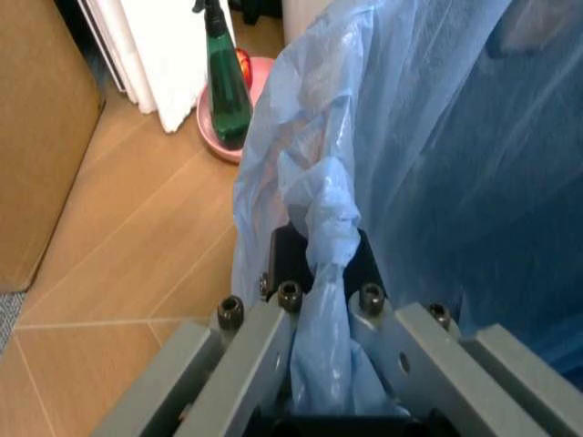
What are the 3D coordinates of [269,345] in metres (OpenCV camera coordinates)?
(-0.005, 0.025, 0.077)

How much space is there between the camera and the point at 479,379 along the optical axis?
6.3 centimetres

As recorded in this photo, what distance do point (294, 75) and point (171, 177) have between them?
0.460 metres

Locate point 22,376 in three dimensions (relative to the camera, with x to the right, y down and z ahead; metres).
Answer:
(-0.363, 0.159, 0.398)

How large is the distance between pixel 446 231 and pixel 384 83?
123 millimetres

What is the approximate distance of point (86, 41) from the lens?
599 mm

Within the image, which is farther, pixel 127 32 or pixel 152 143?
pixel 152 143

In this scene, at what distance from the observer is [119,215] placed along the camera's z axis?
50.4 cm

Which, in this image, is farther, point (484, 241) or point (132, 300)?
point (132, 300)

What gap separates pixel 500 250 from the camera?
0.735 feet

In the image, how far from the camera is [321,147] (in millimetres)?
111

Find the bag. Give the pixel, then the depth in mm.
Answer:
(326, 264), 95 mm

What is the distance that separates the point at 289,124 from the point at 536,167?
178 mm

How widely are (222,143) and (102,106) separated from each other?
0.288 m

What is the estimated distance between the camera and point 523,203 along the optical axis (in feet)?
0.674

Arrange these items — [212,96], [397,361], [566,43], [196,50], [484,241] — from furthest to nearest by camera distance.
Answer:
[196,50] > [212,96] > [484,241] > [566,43] > [397,361]

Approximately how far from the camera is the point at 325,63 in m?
0.119

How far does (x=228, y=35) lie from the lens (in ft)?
1.483
